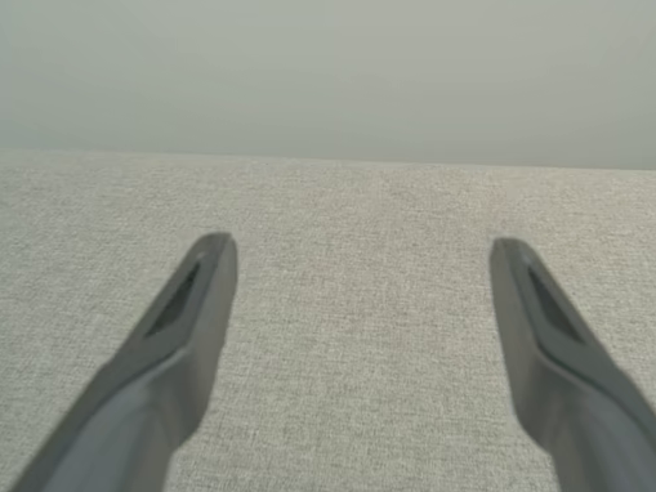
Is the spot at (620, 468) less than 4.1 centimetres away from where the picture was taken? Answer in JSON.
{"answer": false}
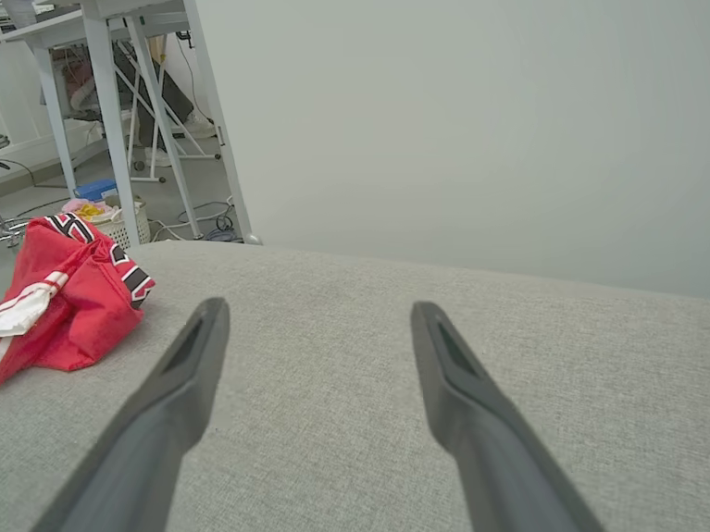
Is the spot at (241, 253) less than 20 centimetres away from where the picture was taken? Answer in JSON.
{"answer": false}
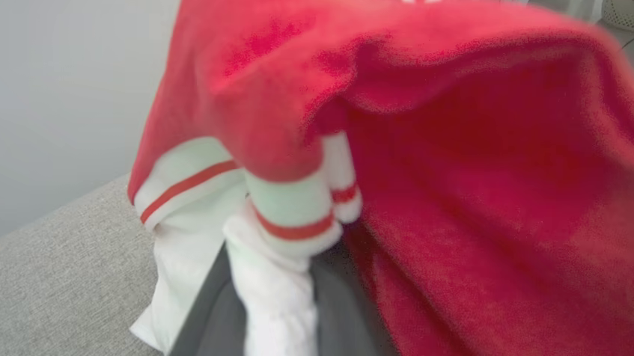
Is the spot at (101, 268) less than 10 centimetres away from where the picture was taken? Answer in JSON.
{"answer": false}
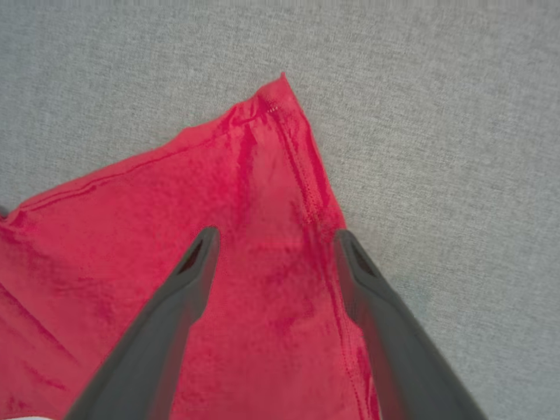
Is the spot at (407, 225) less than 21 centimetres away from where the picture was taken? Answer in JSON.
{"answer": true}
